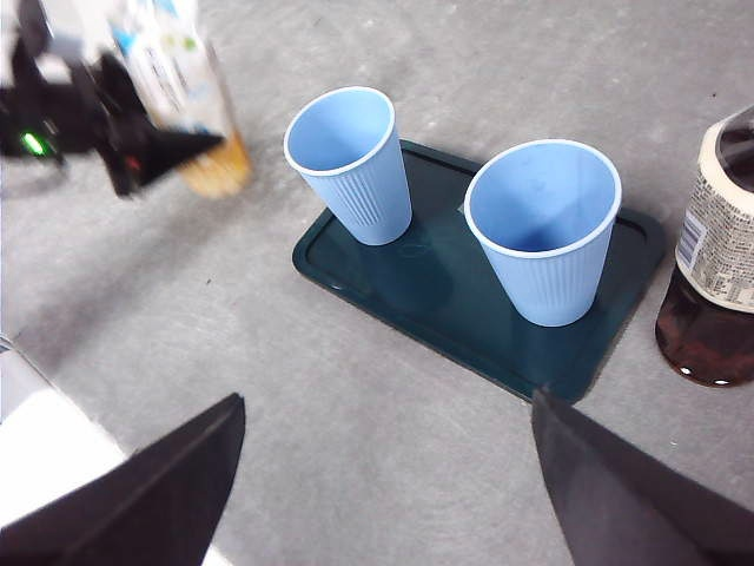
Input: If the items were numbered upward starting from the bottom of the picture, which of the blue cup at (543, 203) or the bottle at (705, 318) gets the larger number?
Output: the blue cup
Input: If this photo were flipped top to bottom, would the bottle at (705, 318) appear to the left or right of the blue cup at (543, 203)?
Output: right
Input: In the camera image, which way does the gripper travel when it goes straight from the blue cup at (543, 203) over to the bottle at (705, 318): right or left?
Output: right
